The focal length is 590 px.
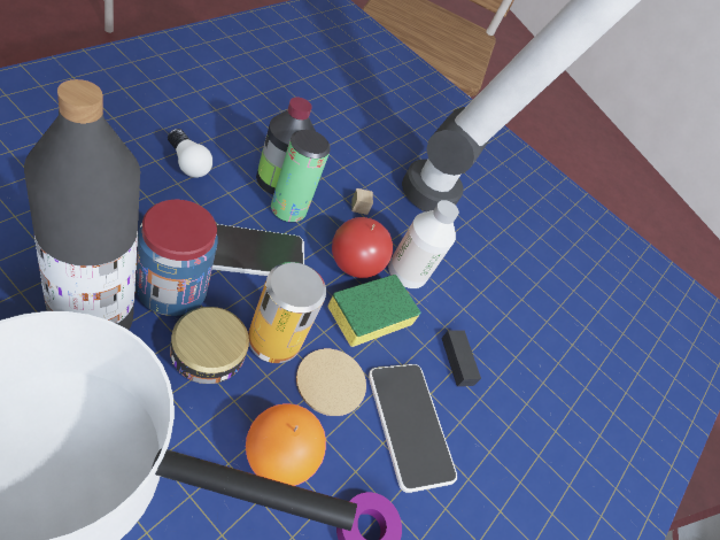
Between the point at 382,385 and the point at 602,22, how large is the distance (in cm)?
50.0

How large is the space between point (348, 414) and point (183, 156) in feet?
1.354

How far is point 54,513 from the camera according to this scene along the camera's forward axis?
1.753ft

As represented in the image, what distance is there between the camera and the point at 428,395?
0.733 meters

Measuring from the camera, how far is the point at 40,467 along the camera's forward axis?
55.3 centimetres

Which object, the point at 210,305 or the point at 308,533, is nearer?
the point at 308,533

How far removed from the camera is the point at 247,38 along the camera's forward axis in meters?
1.075

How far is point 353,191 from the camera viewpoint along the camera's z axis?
92.3cm

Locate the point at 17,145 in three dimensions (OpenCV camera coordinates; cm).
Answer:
(-45.0, -16.4, 76.9)

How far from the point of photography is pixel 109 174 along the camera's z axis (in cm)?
46.6

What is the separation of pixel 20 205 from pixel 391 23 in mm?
1424

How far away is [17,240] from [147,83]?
354 mm

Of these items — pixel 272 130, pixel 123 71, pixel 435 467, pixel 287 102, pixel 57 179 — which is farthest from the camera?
pixel 287 102

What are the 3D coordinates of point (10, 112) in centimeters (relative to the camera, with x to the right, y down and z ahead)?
(-47.6, -21.5, 79.8)

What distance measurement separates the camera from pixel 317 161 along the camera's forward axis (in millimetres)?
749

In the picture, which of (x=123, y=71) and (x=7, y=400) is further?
(x=123, y=71)

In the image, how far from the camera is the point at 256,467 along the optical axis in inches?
22.72
